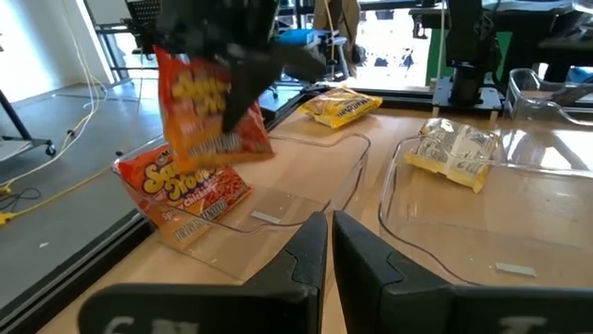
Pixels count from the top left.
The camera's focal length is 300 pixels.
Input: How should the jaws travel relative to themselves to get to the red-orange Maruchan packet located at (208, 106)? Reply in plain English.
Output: It needs 9.8 centimeters left, 1.5 centimeters up and 19.6 centimeters forward.
